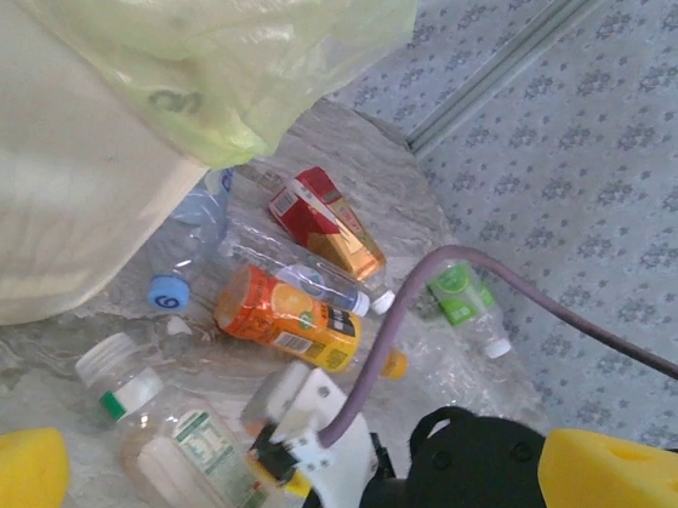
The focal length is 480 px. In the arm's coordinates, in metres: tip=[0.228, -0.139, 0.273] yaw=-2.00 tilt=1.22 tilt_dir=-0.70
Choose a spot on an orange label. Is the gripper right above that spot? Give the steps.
Orange label: at (261, 309)
Going straight down, the gripper lands: below the image
Offset right in the image ≈ 0.109 m
Offset up in the image ≈ 0.199 m
Image right, in the arm's axes = (cos(yaw), sin(yaw)) = (cos(-2.00), sin(-2.00)) = (-0.416, -0.909)
Image up, in the arm's axes = (-sin(yaw), cos(yaw)) = (0.909, -0.416)
Move = offset right * image right + offset up * image up = 0.109 * (-0.416, -0.909) + 0.199 * (0.909, -0.416) = (0.136, -0.182) m
Goal = tip + move = (0.228, -0.139) + (0.136, -0.182) = (0.364, -0.321) m
Distance to move = sqrt(0.136^2 + (-0.182)^2) = 0.227 m
Lined up (within 0.02 m)? 0.227 >= 0.02, so no
